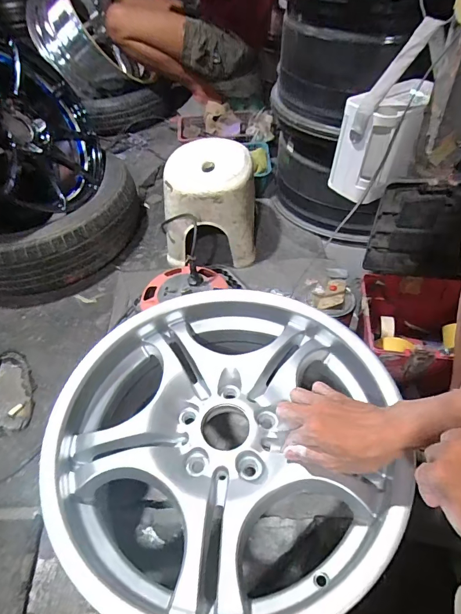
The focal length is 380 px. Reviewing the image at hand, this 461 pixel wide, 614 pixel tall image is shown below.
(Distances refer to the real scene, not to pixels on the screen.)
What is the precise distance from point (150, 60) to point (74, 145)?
52.6 cm

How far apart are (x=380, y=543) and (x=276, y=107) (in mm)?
928

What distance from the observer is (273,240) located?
107.2 cm

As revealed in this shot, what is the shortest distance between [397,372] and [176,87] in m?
1.272

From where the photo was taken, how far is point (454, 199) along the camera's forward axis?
65.0 cm

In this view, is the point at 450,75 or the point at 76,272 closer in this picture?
the point at 450,75

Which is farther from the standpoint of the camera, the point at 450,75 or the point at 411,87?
the point at 411,87

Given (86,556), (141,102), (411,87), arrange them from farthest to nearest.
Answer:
(141,102) > (411,87) > (86,556)

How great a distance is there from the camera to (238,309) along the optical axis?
2.145ft

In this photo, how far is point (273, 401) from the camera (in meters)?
0.545

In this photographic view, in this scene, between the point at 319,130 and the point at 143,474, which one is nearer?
the point at 143,474

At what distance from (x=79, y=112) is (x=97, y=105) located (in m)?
0.435

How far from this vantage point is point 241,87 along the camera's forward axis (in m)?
1.404

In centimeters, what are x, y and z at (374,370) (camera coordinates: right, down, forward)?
(20.4, 9.0, 54.2)

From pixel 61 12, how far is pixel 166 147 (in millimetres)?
518

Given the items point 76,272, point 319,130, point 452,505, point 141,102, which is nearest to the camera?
point 452,505

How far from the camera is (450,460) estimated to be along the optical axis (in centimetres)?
24.9

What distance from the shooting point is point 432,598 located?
533 millimetres

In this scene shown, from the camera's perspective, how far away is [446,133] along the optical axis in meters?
0.602

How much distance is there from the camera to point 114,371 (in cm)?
59.8

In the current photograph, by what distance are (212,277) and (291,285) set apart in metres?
0.217

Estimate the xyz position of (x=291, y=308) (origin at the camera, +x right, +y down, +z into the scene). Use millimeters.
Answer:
(101, 2, 633)

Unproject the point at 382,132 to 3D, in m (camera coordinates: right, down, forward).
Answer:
(0.241, -0.276, 0.605)
